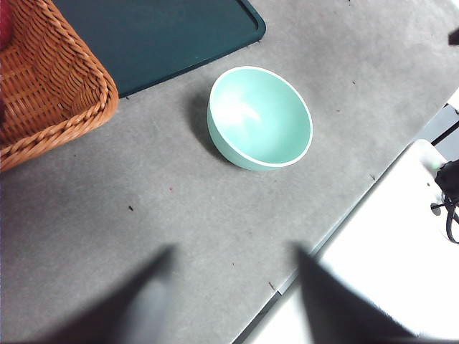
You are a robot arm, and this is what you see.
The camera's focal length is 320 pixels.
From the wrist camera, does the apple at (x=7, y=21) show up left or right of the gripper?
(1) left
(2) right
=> (1)
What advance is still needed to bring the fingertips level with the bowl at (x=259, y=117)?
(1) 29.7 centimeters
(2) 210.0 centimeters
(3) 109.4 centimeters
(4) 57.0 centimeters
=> (1)
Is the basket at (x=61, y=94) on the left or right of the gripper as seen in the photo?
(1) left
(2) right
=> (1)
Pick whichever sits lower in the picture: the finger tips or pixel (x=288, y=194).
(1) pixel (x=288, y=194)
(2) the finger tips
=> (2)
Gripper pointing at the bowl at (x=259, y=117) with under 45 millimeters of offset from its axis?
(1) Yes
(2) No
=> (1)
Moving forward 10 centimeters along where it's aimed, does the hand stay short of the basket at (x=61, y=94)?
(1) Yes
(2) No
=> (1)
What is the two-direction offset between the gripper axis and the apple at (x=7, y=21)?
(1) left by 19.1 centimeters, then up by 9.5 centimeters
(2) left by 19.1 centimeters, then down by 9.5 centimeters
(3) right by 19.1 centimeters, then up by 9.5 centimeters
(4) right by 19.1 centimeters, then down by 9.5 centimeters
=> (1)
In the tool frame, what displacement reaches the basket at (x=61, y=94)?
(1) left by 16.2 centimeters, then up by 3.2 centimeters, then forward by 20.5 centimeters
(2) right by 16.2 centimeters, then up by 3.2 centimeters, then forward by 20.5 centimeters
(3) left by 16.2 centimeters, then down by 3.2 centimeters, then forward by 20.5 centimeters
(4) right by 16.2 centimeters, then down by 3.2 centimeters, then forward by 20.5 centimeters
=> (1)
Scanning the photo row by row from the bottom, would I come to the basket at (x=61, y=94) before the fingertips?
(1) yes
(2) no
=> (2)
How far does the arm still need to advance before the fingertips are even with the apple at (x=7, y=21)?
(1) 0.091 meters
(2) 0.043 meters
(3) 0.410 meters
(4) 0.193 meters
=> (4)
